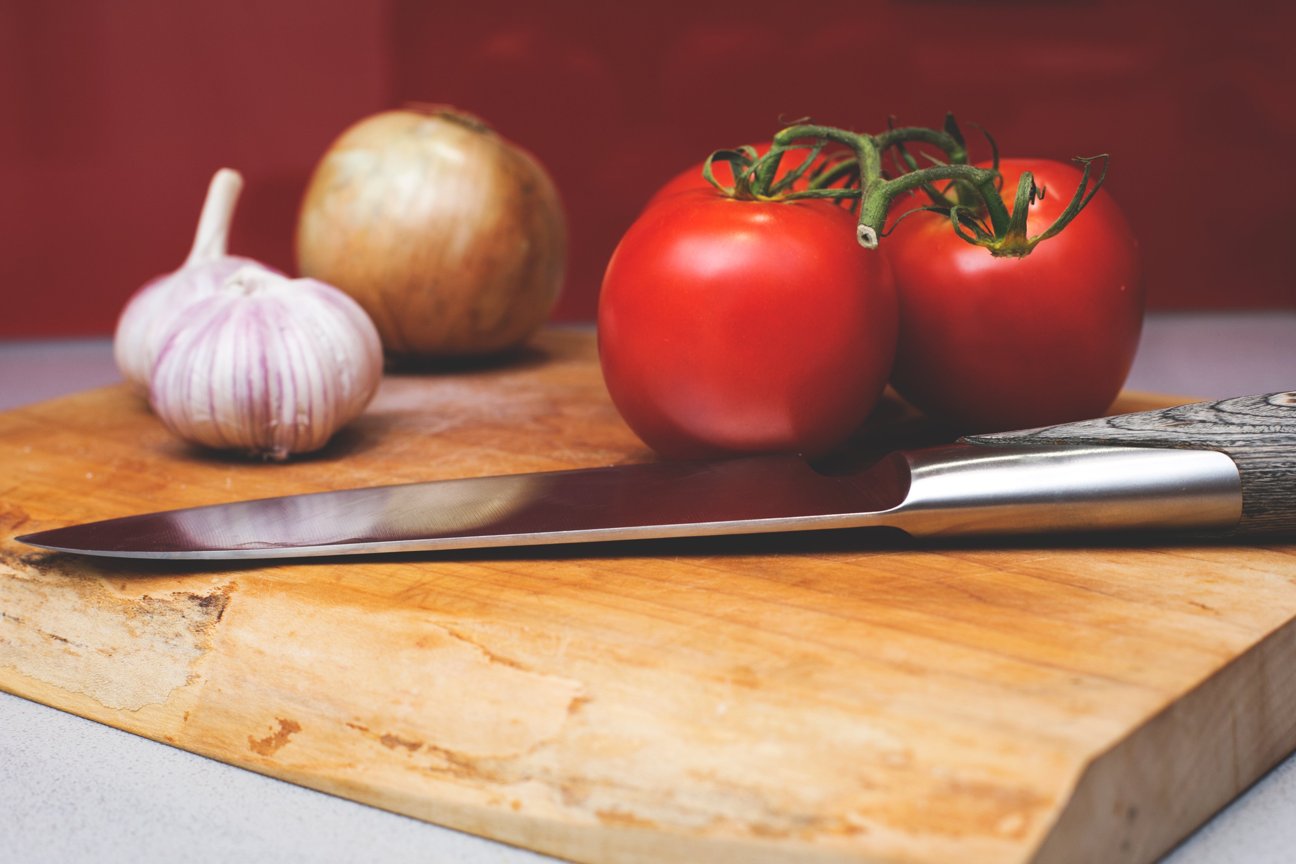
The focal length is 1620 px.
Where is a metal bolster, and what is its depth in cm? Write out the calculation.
Pixel: (1067, 491)
Edges: (877, 514), (1240, 489)
Span in pixels = √((1240 - 877)² + (514 - 489)²) = 364 px
Physical span ≈ 7.6 cm
Depth = focal length · physical span / span in pixels = 1620 · 7.6 / 364 = 33.8 cm
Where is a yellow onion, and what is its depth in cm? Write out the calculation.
Pixel: (434, 231)
Edges: (320, 161), (553, 301)
Span in pixels = √((553 - 320)² + (301 - 161)²) = 272 px
Physical span ≈ 8.7 cm
Depth = focal length · physical span / span in pixels = 1620 · 8.7 / 272 = 51.8 cm
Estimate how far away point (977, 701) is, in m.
0.287
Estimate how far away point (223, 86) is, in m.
0.667
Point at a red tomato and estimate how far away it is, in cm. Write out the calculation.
Pixel: (744, 327)
Edges: (599, 324), (894, 327)
Span in pixels = √((894 - 599)² + (327 - 324)²) = 295 px
Physical span ≈ 6.8 cm
Depth = focal length · physical span / span in pixels = 1620 · 6.8 / 295 = 37.3 cm
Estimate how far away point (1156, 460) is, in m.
0.337
